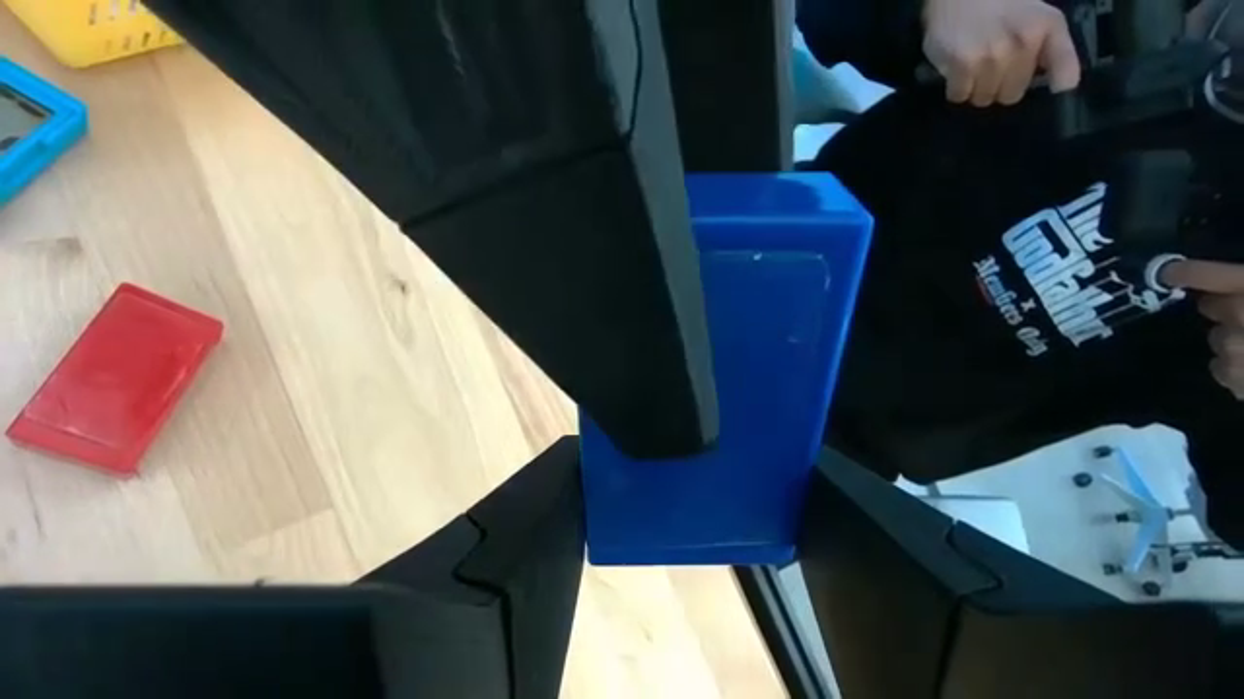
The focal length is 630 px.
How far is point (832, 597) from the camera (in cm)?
8.6
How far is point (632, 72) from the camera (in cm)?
5.2
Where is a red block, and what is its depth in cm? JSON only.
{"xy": [117, 379], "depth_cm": 21.2}
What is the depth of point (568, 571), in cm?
8.8
